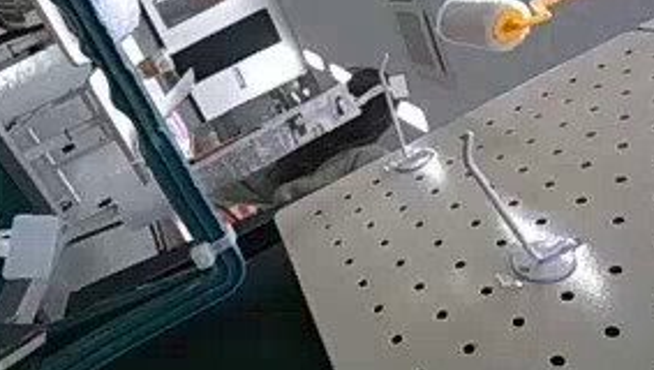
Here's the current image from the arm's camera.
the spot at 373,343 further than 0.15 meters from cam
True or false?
True.
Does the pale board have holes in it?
Yes, it has rows of small dark holes.
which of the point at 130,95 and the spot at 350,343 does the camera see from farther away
The spot at 350,343.
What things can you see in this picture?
There is a light board with rows of holes, two metal hooks with round bases, a dark teal frame, a white and orange object, and a cluttered room behind them.
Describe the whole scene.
A pale perforated board fills the right side of the tilted view, with two shiny metal hooks on round bases attached to it. A dark teal frame runs down the left side, and a white object with an orange part is near the top. Behind them is a cluttered room with white equipment and a grey floor.
